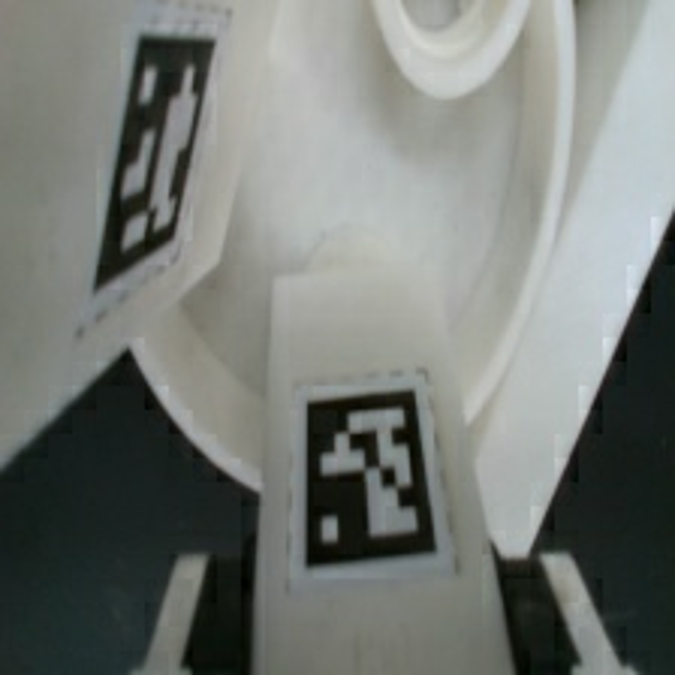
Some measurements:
Pixel (326, 37) is it farther from camera than pixel (649, 540)? (Y/N) N
What's the z-distance of pixel (646, 200) from the camera? Tell me briefly. Approximately 102 mm.
Say the depth of pixel (471, 94). Tell me briefly. I'd estimate 118 mm.
